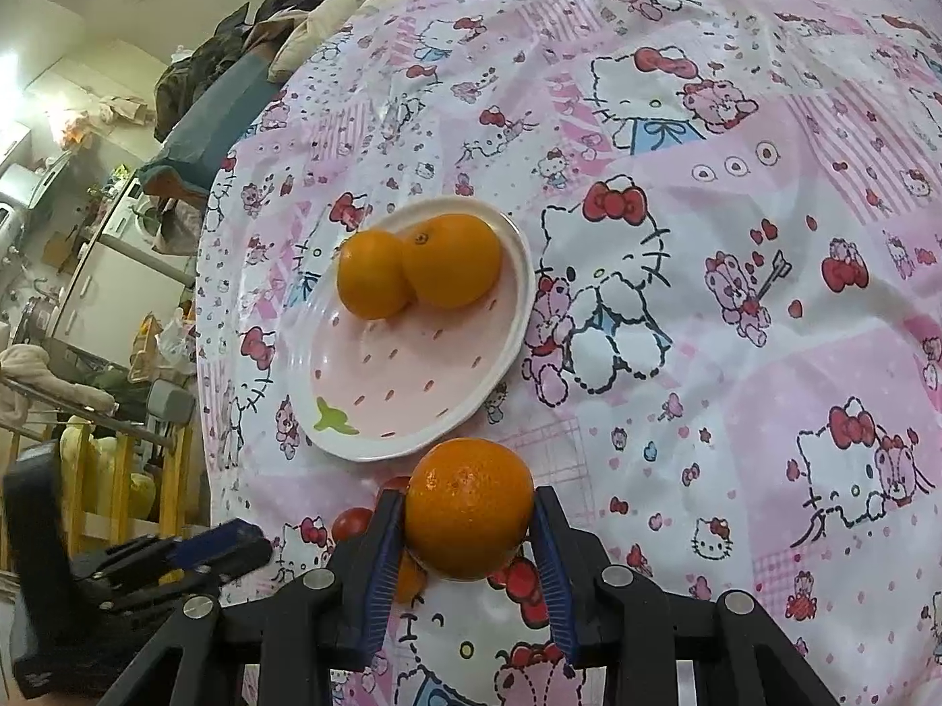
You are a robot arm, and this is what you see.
Using the wrist camera's axes, express the position of the large orange at pixel (471, 489) relative to the plate at pixel (373, 389) as left/right, up/down and forward/back distances. [cm] Count left and down and forward as positive.

[-6.7, 2.8, -18.5]

From what you can see, is the large orange at pixel (471, 489) too wide to fit between fingers opened to 2 cm?

yes

